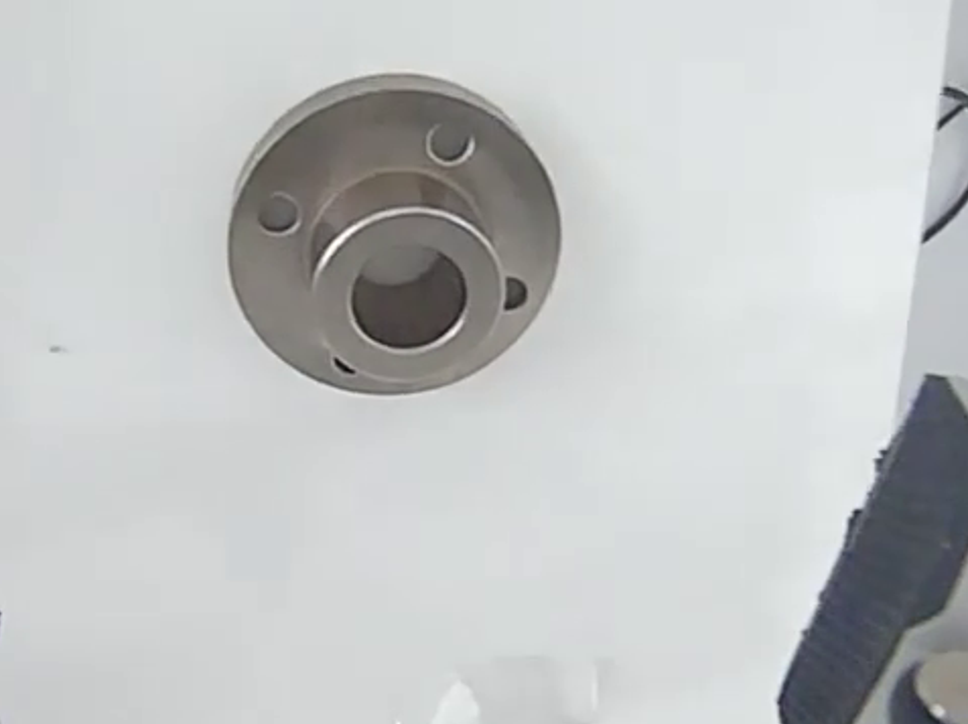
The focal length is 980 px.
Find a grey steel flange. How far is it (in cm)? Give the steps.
Location: (390, 207)
Edge pixels: (230, 234), (559, 234)
Size in pixels = 559 - 230 = 329 px
Real size: about 5.3 cm
Depth = focal length * real size / size in pixels = 980 * 5.3 / 329 = 15.8 cm
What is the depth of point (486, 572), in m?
0.21
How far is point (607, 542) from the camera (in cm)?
21.4
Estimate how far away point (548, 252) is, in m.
0.16
